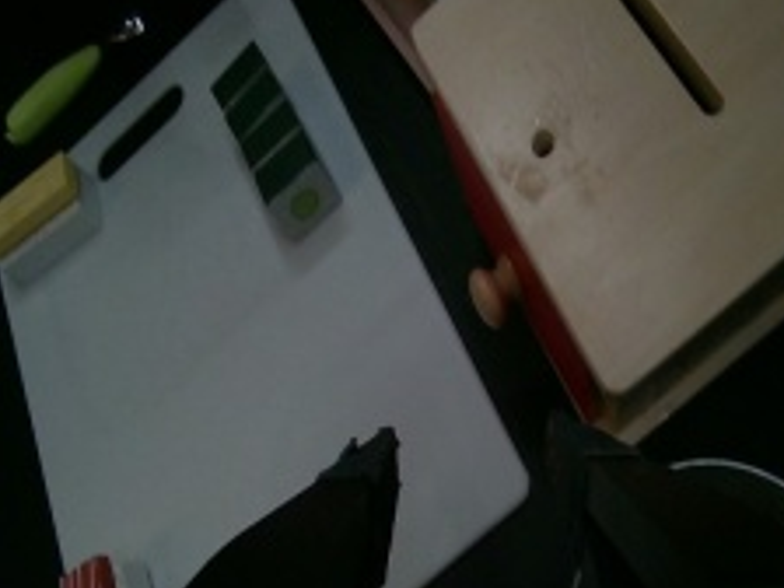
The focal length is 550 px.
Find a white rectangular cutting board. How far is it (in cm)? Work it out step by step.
Location: (190, 369)
Opposite edges: (36, 434), (412, 247)
Apparent span = sqrt((412 - 36)**2 + (434 - 247)**2) = 420 px
True span ~ 26.0 cm
Distance = focal length * true span / apparent span = 550 * 26.0 / 420 = 34.0 cm
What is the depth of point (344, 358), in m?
0.308
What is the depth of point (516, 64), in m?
0.207
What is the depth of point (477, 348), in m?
0.292
